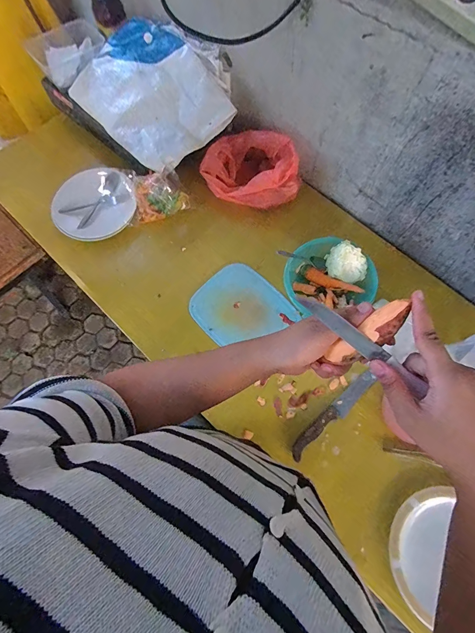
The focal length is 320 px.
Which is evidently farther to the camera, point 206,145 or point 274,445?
point 206,145

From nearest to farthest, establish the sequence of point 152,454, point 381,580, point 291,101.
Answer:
point 152,454, point 381,580, point 291,101

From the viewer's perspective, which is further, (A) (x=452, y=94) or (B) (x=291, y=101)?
(B) (x=291, y=101)

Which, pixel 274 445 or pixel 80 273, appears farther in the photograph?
pixel 80 273

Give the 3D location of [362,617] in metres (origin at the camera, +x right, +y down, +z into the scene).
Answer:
(0.085, 0.206, 0.216)

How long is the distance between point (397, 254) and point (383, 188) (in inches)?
6.68

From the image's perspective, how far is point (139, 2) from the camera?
768 millimetres

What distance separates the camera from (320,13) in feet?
1.749

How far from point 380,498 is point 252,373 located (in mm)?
443

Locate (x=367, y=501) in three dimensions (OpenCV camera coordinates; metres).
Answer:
(0.245, 0.348, 0.594)

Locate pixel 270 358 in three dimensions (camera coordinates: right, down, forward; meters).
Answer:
(0.035, 0.045, 0.337)

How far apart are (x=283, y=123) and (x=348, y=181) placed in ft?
0.696

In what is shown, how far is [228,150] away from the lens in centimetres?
79.7

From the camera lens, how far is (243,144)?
0.794 m

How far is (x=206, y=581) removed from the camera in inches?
7.39

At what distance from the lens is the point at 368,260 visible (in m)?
0.674

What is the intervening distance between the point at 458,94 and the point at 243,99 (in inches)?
19.62

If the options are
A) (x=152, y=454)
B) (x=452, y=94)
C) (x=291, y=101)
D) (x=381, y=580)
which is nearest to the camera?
(x=152, y=454)

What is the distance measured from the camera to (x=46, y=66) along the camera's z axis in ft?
2.667

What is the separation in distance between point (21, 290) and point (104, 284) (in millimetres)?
1063

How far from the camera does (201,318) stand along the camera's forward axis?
704 mm

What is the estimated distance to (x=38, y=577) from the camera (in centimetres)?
15.5

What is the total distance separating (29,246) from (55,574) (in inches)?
45.08
